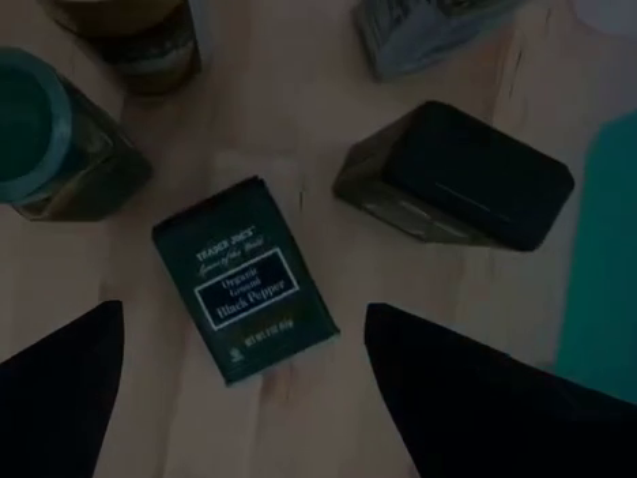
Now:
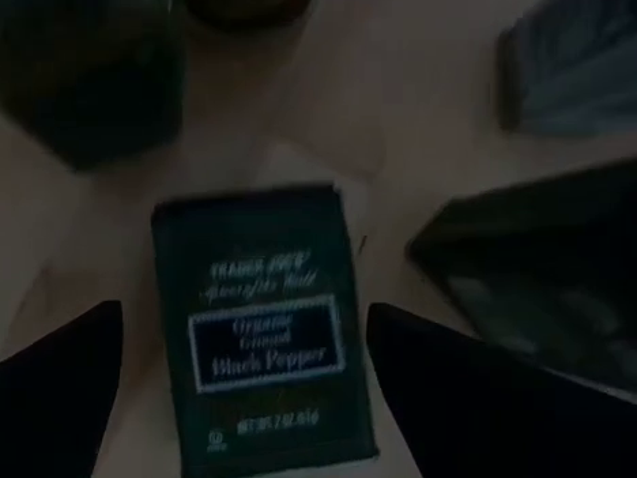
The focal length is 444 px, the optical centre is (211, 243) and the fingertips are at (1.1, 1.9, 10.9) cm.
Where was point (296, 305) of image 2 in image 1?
[256, 260]
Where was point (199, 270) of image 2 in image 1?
[191, 260]
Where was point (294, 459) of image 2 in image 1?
[287, 350]
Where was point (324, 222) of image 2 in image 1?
[258, 203]
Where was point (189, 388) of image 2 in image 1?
[209, 330]
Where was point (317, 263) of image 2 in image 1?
[261, 231]
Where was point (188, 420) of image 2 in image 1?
[215, 347]
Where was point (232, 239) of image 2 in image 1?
[203, 234]
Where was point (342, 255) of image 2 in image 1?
[276, 220]
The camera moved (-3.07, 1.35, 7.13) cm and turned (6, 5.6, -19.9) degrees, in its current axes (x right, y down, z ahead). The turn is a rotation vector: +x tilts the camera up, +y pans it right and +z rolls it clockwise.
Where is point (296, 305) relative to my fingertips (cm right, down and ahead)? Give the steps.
Match in image 1: (256, 260)
Lens distortion: small
Without the rotation = (256, 260) rotated by (-6, -5.6, 19.9) degrees = (197, 313)
Shift in x = 197 - 296 = -99 px
Pixels from centre = 197 - 211 = -14 px
Depth = (focal length × move right - pixels from centre × move ahead) / shift = (444 × (-3.07) - (-14) × 7.13) / (-99) = (-1363.08 - (-99.82)) / (-99) = -1263.26 / (-99) = 12.8 cm
Right of the camera = (x - centre x) × depth / focal length = (296 - 211) × 12.8 / 444 = 2.5 cm
Down from the camera = (y - centre y) × depth / focal length = (305 - 243) × 12.8 / 444 = 1.8 cm
From the fingertips = (right, down, depth) - fingertips = (2.5, 1.8, 12.8) - (1.1, 1.9, 10.9) = (1.4, -0.1, 1.9) cm
Between the fingers? no
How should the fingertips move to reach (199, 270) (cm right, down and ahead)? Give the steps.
Match in image 1: (191, 260)
Lens distortion: small
Without the rotation = (191, 260) rotated by (-6, -5.6, 19.9) degrees = (135, 291)
Shift in x = 135 - 199 = -64 px
Pixels from centre = 135 - 211 = -76 px
Depth = (focal length × move right - pixels from centre × move ahead) / shift = (444 × (-3.07) - (-76) × 7.13) / (-64) = (-1363.08 - (-541.88)) / (-64) = -821.2 / (-64) = 12.8 cm
Right of the camera = (x - centre x) × depth / focal length = (199 - 211) × 12.8 / 444 = -0.3 cm
Down from the camera = (y - centre y) × depth / focal length = (270 - 243) × 12.8 / 444 = 0.8 cm
From the fingertips = (right, down, depth) - fingertips = (-0.3, 0.8, 12.8) - (1.1, 1.9, 10.9) = (-1.4, -1.1, 1.9) cm
Between the fingers? no
